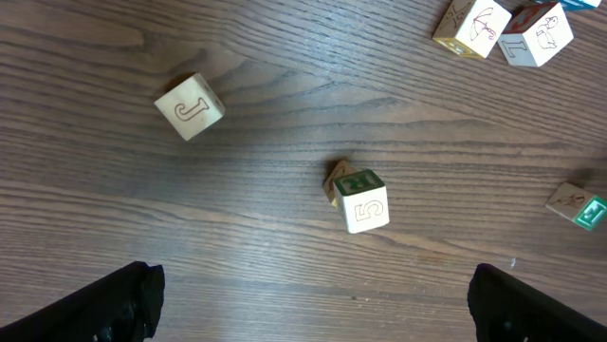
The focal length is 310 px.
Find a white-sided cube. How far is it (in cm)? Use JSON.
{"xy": [193, 108], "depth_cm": 19.2}
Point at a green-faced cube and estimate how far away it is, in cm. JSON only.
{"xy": [361, 195], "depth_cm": 20.3}
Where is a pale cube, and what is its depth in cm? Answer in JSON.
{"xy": [472, 24], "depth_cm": 20.1}
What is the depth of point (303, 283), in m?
0.30
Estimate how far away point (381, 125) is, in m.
0.25
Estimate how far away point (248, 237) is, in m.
0.27
